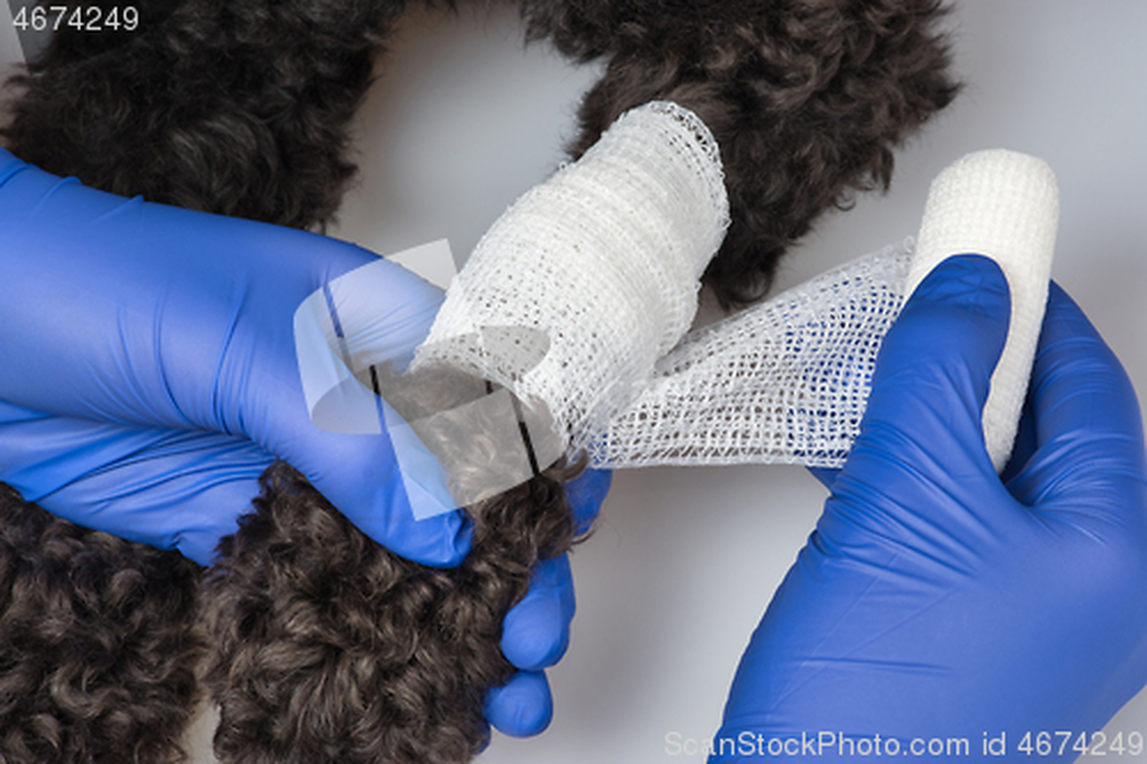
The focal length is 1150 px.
### The length of the white gauze bandage roll at pixel (843, 331) is what? (Unit: cm)
~11.0 centimeters

